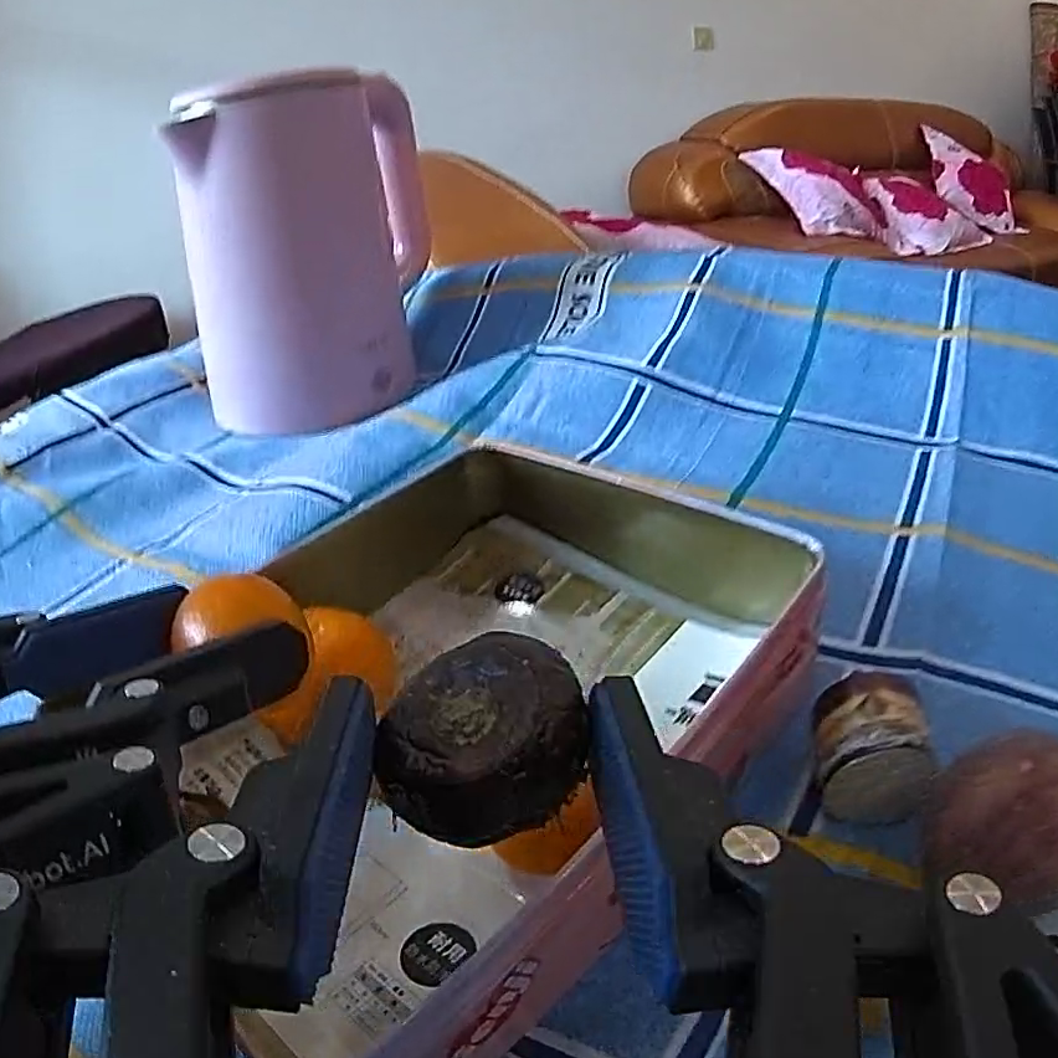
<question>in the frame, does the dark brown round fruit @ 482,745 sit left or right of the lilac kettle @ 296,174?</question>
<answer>right</answer>
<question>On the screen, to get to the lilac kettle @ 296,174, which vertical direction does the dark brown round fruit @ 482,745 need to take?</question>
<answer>up</answer>
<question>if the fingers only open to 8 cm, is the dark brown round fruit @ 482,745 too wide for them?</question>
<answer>no</answer>
